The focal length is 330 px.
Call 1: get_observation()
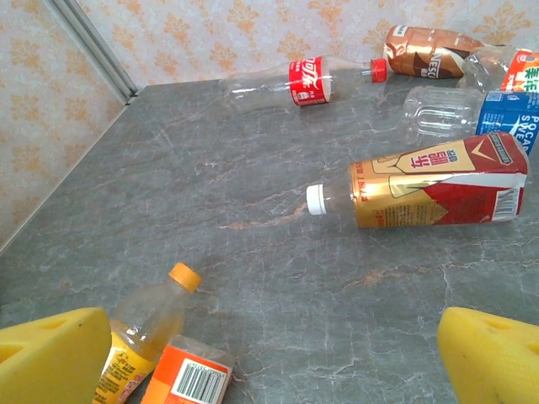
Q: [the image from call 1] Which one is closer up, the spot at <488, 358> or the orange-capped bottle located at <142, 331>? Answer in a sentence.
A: Of the two, the spot at <488, 358> and the orange-capped bottle located at <142, 331>, the one nearest the camera is the spot at <488, 358>.
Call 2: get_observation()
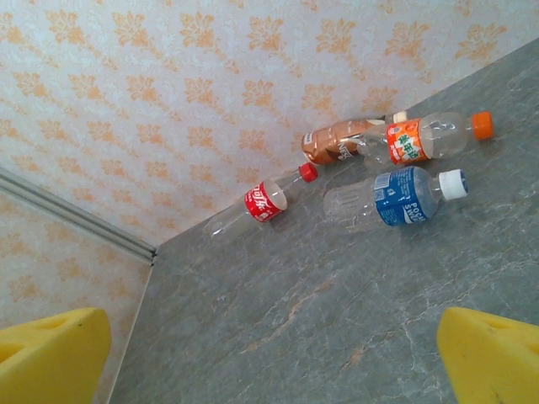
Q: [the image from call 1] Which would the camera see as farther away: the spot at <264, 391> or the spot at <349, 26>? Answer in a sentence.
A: Comparing how far the spot at <264, 391> and the spot at <349, 26> are from the camera, the farther is the spot at <349, 26>.
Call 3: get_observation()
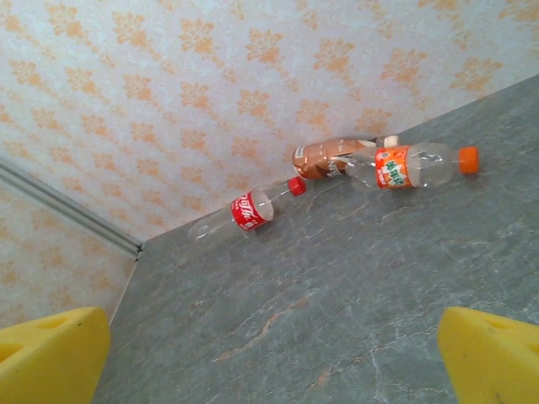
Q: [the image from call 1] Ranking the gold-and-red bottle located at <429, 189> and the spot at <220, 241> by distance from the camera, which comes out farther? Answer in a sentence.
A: Between the gold-and-red bottle located at <429, 189> and the spot at <220, 241>, the object deeper in the scene is the spot at <220, 241>.
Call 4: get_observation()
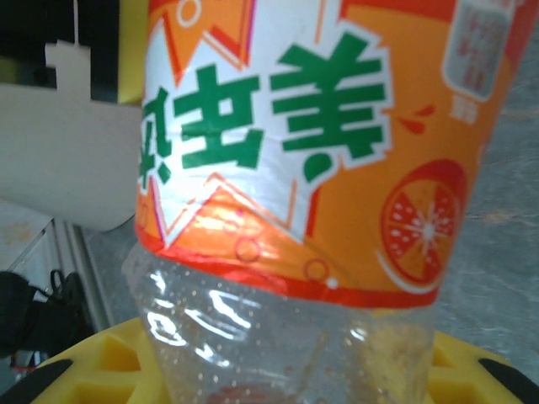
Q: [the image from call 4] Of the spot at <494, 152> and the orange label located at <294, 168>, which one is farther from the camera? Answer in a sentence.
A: Measured from the camera, the farther of the orange label located at <294, 168> and the spot at <494, 152> is the spot at <494, 152>.
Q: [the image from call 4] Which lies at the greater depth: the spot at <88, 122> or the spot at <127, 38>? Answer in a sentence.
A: Depth comparison of the spot at <88, 122> and the spot at <127, 38>: the farther is the spot at <88, 122>.
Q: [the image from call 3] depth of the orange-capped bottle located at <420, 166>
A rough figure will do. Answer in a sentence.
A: The picture puts the orange-capped bottle located at <420, 166> at a depth of 39 centimeters.
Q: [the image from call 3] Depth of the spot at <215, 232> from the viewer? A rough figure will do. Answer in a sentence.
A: Along the camera's viewing axis, the spot at <215, 232> is 60 centimeters out.
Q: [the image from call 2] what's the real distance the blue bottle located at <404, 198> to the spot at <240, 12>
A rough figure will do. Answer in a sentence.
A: A string stretched from the blue bottle located at <404, 198> to the spot at <240, 12> would measure 31 centimeters.
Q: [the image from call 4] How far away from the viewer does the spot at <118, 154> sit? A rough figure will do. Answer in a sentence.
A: The spot at <118, 154> has a depth from the camera of 46 centimeters.
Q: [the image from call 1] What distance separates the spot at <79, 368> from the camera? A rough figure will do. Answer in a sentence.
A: The spot at <79, 368> appears at a camera distance of 8 centimeters.
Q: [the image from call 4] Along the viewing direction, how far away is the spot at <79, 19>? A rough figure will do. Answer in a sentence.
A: Looking through the camera, the spot at <79, 19> is about 13 centimeters away.
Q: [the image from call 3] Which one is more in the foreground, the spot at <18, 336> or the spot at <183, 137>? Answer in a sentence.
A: Weighing the spot at <18, 336> against the spot at <183, 137> for camera distance, the nearer is the spot at <18, 336>.
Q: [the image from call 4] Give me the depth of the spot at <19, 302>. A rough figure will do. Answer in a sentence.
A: The camera is separated from the spot at <19, 302> by 39 centimeters.
